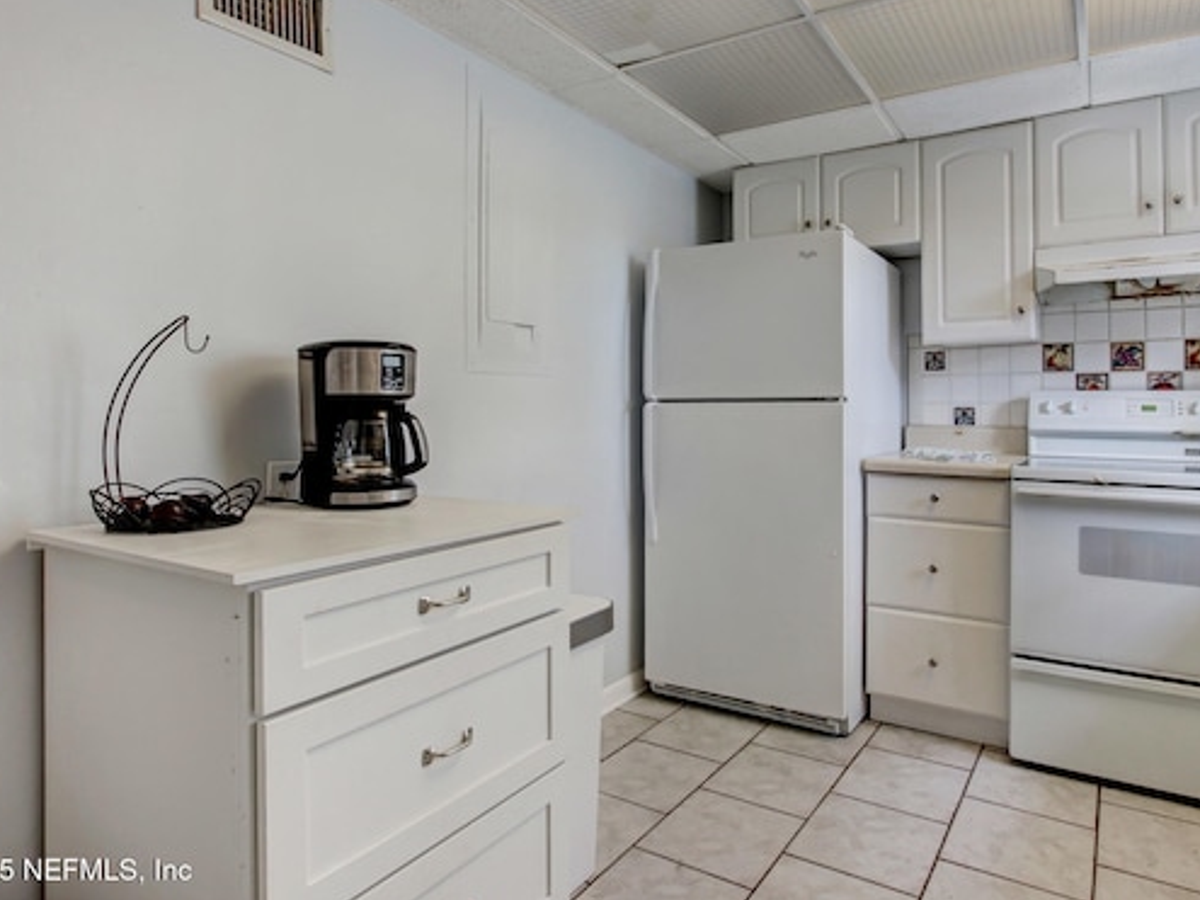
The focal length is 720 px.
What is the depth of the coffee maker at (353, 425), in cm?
151.0
